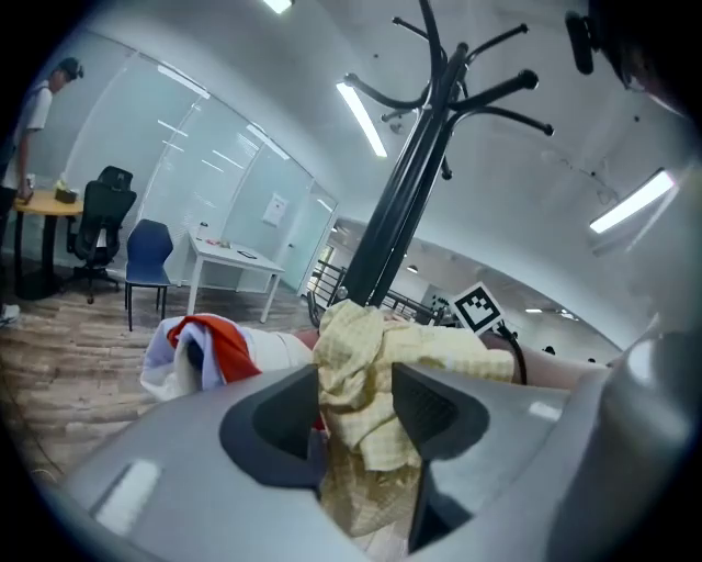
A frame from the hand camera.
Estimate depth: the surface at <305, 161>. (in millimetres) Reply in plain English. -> The camera sees the surface at <305, 161> at a depth of 2370 millimetres.
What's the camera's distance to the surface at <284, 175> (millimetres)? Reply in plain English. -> In this image, the depth of the surface at <284, 175> is roughly 2226 millimetres.
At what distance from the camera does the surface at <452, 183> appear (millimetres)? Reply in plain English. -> Relative to the camera, the surface at <452, 183> sits at a depth of 2474 millimetres.
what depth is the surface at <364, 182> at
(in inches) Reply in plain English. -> The estimated depth of the surface at <364, 182> from the camera is 129.3 inches.
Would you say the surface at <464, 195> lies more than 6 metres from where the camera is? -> No
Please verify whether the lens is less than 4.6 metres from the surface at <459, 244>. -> Yes
